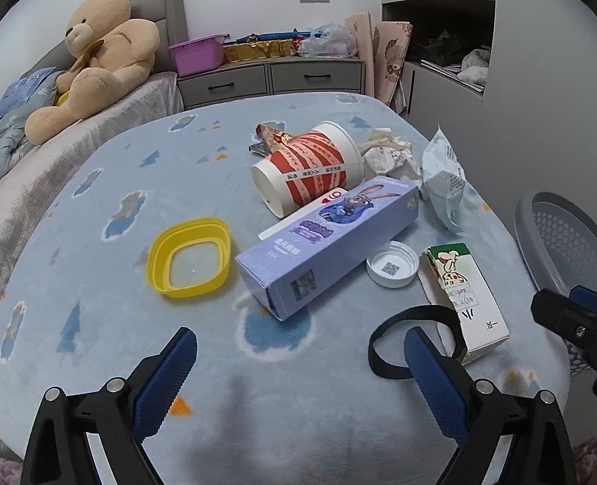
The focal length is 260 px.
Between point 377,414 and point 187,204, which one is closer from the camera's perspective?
point 377,414

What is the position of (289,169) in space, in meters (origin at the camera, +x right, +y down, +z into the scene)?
(-0.007, -0.057, 0.198)

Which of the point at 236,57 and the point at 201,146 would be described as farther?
the point at 236,57

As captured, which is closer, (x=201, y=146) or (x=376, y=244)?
(x=376, y=244)

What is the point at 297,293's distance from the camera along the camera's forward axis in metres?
0.150

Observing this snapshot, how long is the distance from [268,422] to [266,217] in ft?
0.560

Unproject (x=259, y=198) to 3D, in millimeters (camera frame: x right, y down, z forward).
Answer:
(-39, -45, 256)

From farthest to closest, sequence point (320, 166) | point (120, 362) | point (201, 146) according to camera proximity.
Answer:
point (201, 146), point (320, 166), point (120, 362)

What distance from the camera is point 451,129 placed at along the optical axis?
2.571 ft

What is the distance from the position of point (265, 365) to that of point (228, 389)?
2.8 cm

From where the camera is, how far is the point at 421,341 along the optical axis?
0.301ft

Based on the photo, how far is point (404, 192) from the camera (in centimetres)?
18.6

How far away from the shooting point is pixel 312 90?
1.141 meters

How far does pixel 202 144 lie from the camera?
0.367 m

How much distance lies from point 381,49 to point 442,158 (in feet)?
4.583

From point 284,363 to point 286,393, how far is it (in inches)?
0.77

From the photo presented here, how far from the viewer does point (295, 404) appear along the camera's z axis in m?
0.127

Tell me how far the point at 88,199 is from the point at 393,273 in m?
0.429

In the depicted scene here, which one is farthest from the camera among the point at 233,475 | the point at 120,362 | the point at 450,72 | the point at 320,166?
the point at 450,72

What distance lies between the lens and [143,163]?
1.146 feet

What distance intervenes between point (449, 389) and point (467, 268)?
0.377ft

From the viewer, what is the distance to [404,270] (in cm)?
18.4

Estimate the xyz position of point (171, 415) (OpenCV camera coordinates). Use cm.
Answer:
(-8.0, 10.5, 11.9)
